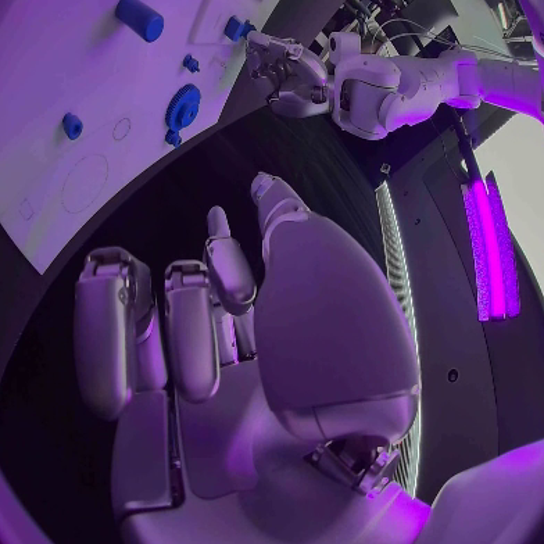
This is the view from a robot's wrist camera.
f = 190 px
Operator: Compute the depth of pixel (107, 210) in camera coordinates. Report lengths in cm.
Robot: 21.3 centimetres
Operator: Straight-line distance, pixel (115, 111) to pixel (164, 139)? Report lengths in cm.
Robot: 12.3 centimetres
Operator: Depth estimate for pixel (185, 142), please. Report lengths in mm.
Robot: 322 millimetres
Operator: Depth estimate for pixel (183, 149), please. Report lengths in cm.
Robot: 33.0 centimetres
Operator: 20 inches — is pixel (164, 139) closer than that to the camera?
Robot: yes
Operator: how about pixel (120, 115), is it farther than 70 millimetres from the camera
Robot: yes
